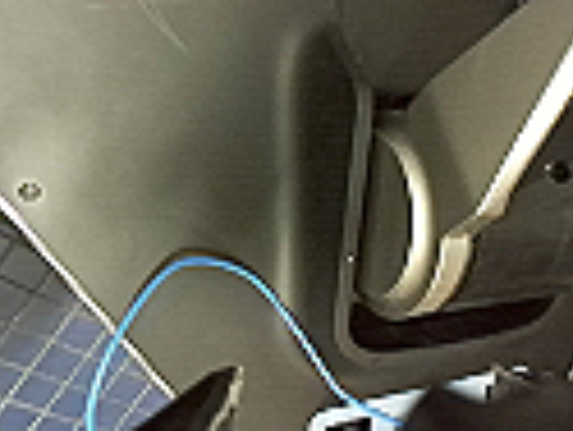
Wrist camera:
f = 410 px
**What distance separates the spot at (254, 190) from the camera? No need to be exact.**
26 centimetres

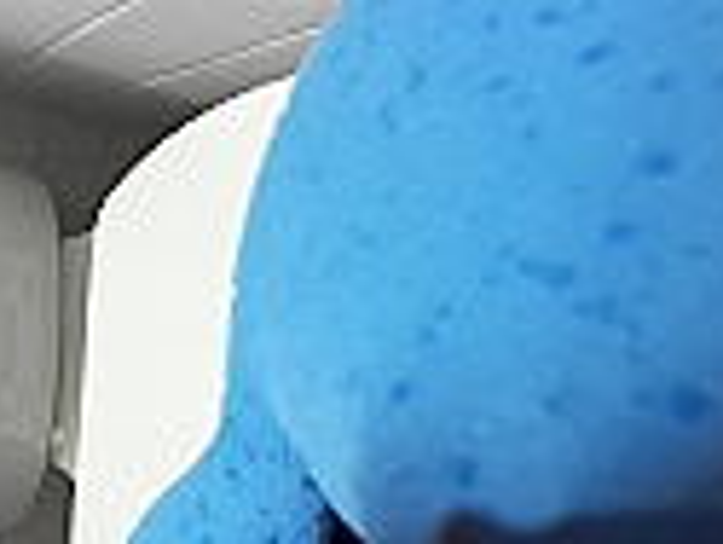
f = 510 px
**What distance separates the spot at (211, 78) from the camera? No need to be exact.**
39 centimetres

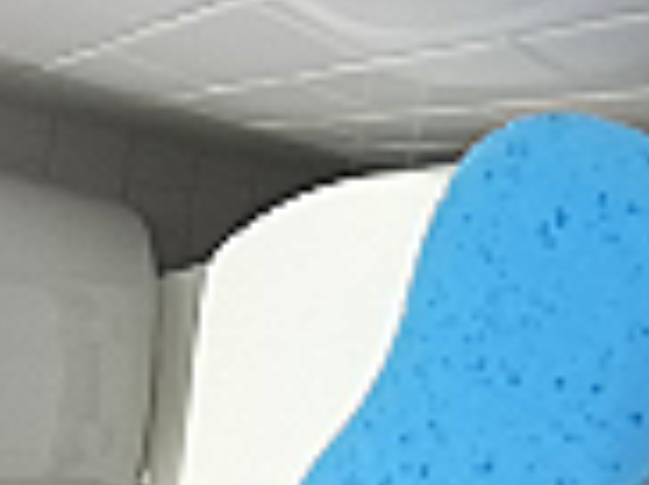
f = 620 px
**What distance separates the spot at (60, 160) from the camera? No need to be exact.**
69 centimetres

